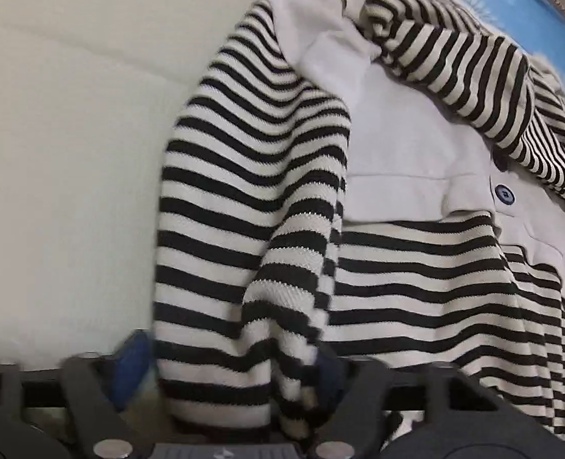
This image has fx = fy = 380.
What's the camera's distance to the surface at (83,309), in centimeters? about 15.1 cm
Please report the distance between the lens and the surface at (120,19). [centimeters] about 20.6 cm
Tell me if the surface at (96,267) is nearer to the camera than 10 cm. nope
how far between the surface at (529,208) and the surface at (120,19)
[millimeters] about 378 mm
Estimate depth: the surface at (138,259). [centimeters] about 16.8 cm
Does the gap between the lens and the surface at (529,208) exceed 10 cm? yep
